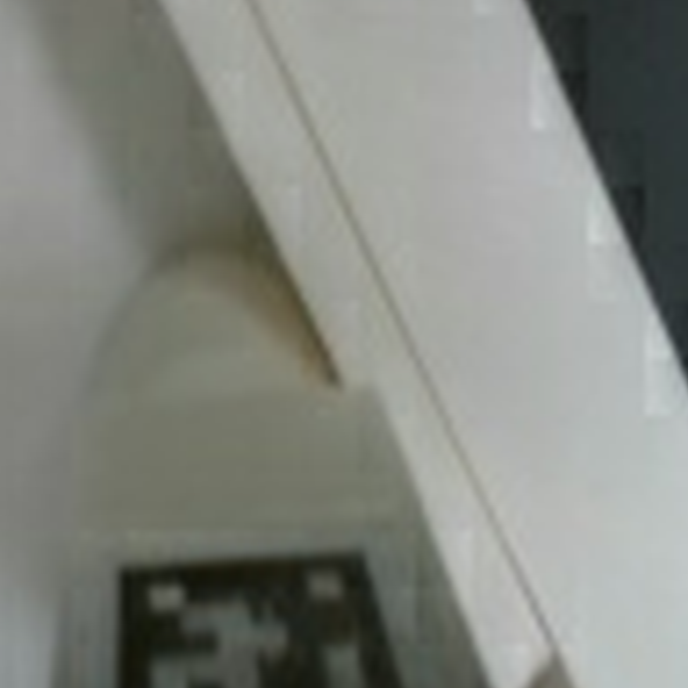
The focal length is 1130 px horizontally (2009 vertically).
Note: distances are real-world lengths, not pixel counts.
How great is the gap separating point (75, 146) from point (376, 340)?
4.3 cm

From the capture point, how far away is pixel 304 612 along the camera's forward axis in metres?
0.08

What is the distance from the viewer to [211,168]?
0.458 ft

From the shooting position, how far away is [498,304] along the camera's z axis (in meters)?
0.12

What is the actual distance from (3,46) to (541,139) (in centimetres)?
6.3

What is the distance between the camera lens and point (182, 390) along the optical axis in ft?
0.39

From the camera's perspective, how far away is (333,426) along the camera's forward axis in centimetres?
9.7

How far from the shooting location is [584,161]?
119 millimetres

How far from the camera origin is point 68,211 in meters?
0.14

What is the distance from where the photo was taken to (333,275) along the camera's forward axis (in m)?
0.12

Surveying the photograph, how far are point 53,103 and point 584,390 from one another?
0.212ft

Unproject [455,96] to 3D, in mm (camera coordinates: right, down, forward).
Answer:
(11, -14, 116)

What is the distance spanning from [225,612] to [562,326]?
54mm

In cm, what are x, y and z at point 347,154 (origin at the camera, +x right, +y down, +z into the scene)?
(0.0, -1.1, 11.5)

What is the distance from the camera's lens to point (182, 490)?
8.9cm

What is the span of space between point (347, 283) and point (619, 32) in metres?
0.05

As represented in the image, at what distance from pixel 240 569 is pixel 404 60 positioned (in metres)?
0.04

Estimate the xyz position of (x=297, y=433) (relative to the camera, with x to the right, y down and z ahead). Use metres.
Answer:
(-0.004, 0.004, 0.096)
